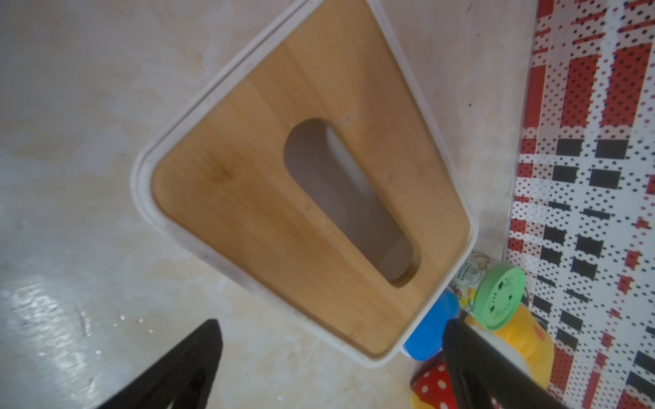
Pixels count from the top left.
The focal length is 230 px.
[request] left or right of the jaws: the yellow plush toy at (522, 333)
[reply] Right
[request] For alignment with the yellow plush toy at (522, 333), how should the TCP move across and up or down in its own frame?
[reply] 20.9 cm right, 14.6 cm down
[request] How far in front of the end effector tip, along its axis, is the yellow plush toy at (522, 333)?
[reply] 10.1 cm
